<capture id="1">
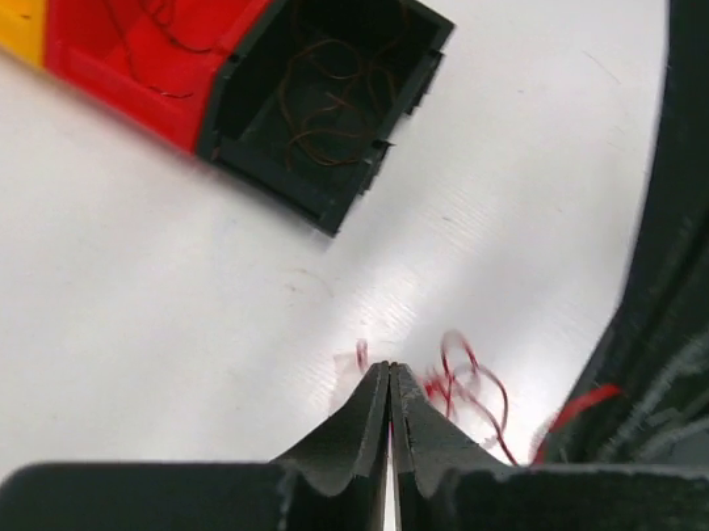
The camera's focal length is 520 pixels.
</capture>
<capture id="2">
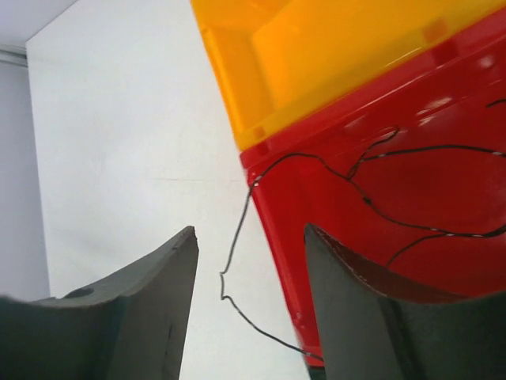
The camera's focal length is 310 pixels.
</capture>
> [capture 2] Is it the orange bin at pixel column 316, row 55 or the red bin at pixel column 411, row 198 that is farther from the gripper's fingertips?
orange bin
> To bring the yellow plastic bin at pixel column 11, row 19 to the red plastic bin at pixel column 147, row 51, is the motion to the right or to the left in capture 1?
right
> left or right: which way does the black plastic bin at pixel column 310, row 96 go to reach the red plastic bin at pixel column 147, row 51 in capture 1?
left
